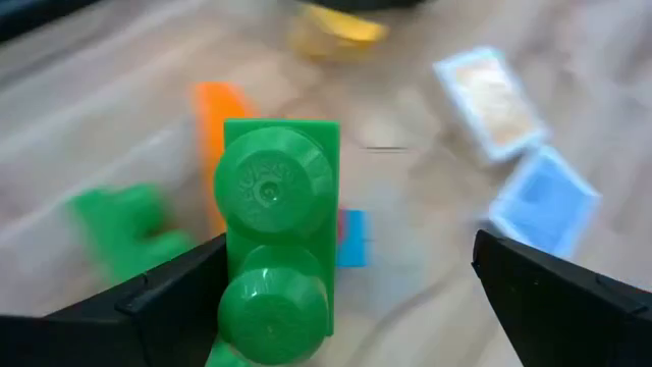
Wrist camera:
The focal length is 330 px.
- Estimate the distance between the camera and the surface at (87, 272).
- 18.0 cm
- Quick one: the surface at (205, 204) or the surface at (261, 62), which is farther out from the camera?
- The surface at (261, 62)
- In this picture, how far from the camera is the surface at (35, 64)?
- 20.2 cm
- Give me the depth of the surface at (44, 156).
- 19.0 cm
- In terms of distance to the camera, which is greater: the surface at (589, 251) or the surface at (344, 44)?
- The surface at (589, 251)
- If I drew a straight line from the surface at (87, 272) to the surface at (344, 44), how long would it be?
- 21.4 cm
